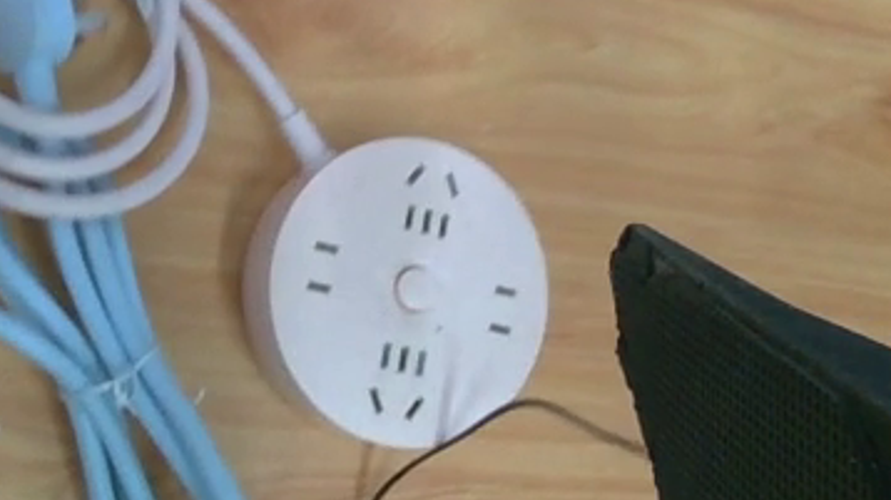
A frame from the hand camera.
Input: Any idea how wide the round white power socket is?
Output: 103 millimeters.
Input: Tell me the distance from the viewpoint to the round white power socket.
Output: 349 millimeters.
